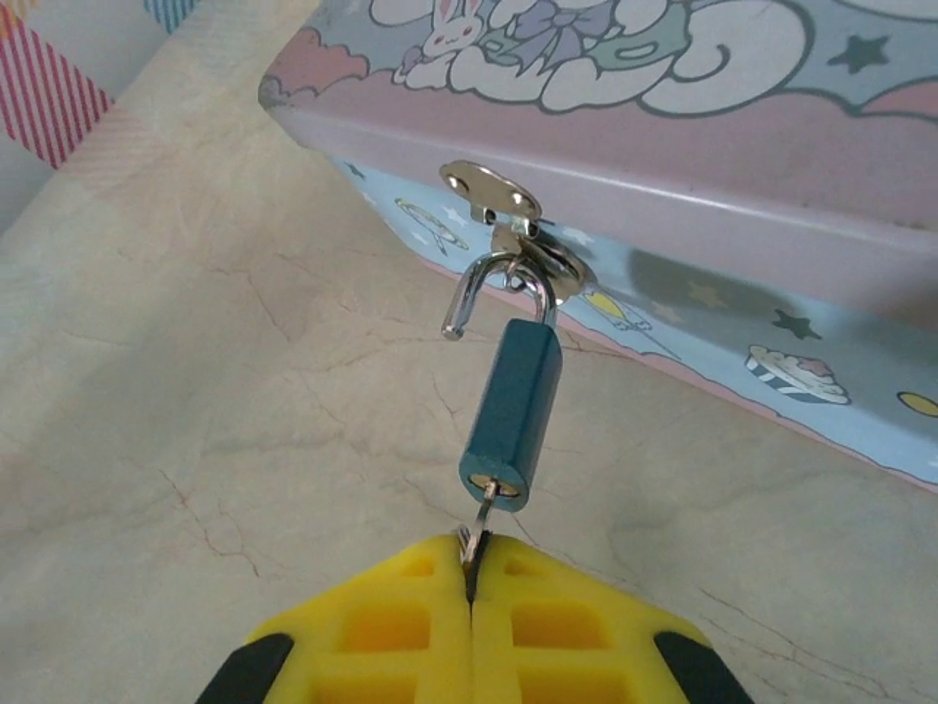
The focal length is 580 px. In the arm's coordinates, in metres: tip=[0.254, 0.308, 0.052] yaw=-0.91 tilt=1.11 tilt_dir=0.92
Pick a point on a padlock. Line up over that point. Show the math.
Padlock: pixel (509, 411)
Where the gripper would land: (560, 612)
Gap right in the image ≈ 0.015 m, ignoring height (the point only appears left of the landing spot because of the viewpoint)
Gap up in the image ≈ 0.018 m
Image right, in the arm's axes = (cos(yaw), sin(yaw)) = (cos(-0.91), sin(-0.91)) = (0.614, -0.790)
Image up, in the arm's axes = (-sin(yaw), cos(yaw)) = (0.790, 0.614)
Move = gap right × image right + gap up × image up = 0.015 × (0.614, -0.790) + 0.018 × (0.790, 0.614) = (0.023, -0.001) m
Goal = tip + move = (0.254, 0.308) + (0.023, -0.001) = (0.277, 0.307) m
Length of the move = √(0.023² + (-0.001)²) = 0.023 m
Lined up before moving (within 0.02 m)? 0.023 ≥ 0.02, so no
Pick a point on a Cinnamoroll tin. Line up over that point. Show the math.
Cinnamoroll tin: pixel (704, 132)
Where the gripper would land: (560, 612)
Gap right in the image ≈ 0.050 m
Gap up in the image ≈ 0.038 m
Image right, in the arm's axes = (cos(yaw), sin(yaw)) = (cos(-0.91), sin(-0.91)) = (0.614, -0.790)
Image up, in the arm's axes = (-sin(yaw), cos(yaw)) = (0.790, 0.614)
Move = gap right × image right + gap up × image up = 0.050 × (0.614, -0.790) + 0.038 × (0.790, 0.614) = (0.061, -0.016) m
Goal = tip + move = (0.254, 0.308) + (0.061, -0.016) = (0.315, 0.292) m
Length of the move = √(0.061² + (-0.016)²) = 0.063 m
Lined up before moving (within 0.02 m)? 0.063 ≥ 0.02, so no
